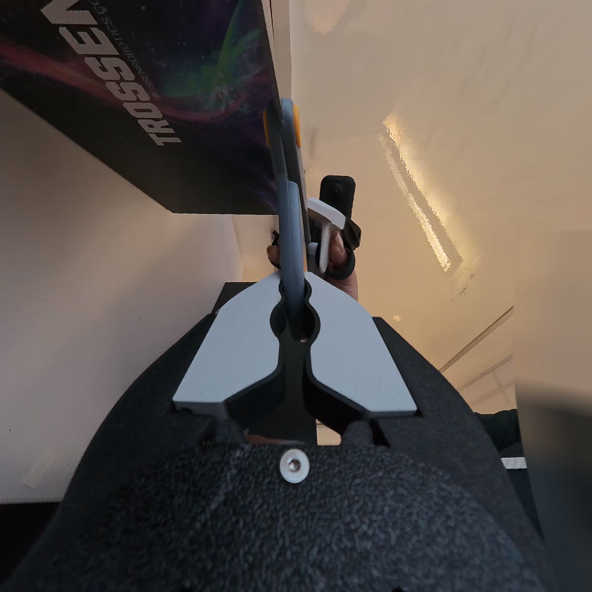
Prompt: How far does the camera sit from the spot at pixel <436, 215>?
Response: 858 mm

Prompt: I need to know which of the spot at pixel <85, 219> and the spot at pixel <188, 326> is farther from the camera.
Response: the spot at pixel <188, 326>

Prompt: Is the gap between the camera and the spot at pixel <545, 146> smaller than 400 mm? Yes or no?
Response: no

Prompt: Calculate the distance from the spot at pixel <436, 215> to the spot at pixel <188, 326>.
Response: 857 mm

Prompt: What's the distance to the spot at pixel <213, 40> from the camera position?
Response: 152 mm

